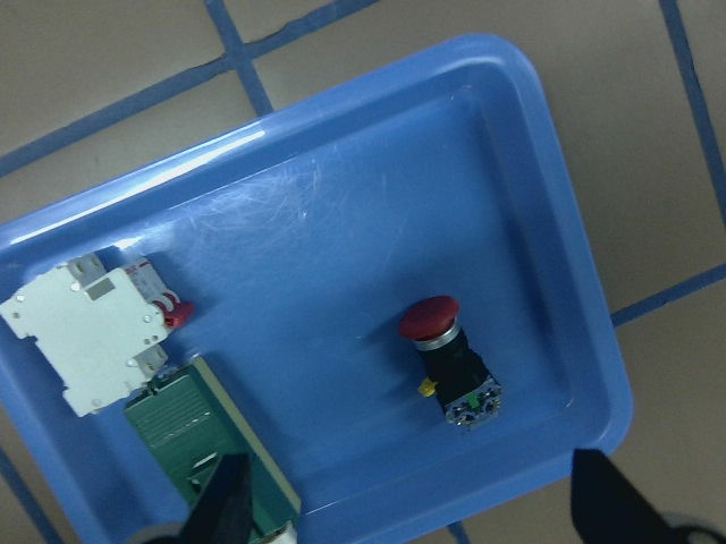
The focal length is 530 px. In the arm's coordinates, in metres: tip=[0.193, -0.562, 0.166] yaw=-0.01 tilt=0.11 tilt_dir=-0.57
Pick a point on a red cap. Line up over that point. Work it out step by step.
Red cap: pixel (429, 317)
Spot straight below the gripper: (362, 322)
Gap right in the picture ~ 0.035 m
Gap up in the picture ~ 0.009 m
Picture right, in the arm's axes = (cos(yaw), sin(yaw)) = (cos(-0.01), sin(-0.01)) = (1.000, -0.010)
Picture up, in the arm's axes = (-sin(yaw), cos(yaw)) = (0.010, 1.000)
Move = gap right * picture right + gap up * picture up = 0.035 * (1.000, -0.010) + 0.009 * (0.010, 1.000) = (0.035, 0.009) m
Target = tip + move = (0.193, -0.562) + (0.035, 0.009) = (0.228, -0.553) m
Distance to move = sqrt(0.035**2 + 0.009**2) = 0.036 m
Lined up already (within 0.02 m)? 0.036 >= 0.02, so no
